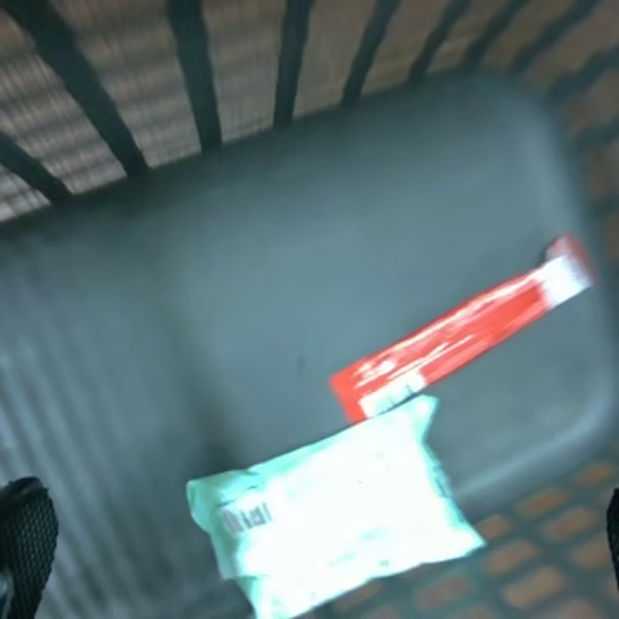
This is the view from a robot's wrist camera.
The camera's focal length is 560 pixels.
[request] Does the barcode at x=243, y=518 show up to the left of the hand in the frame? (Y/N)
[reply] Y
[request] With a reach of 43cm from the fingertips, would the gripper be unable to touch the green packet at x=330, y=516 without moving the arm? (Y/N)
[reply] N
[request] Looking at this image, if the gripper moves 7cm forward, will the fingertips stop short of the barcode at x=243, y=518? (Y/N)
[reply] Y
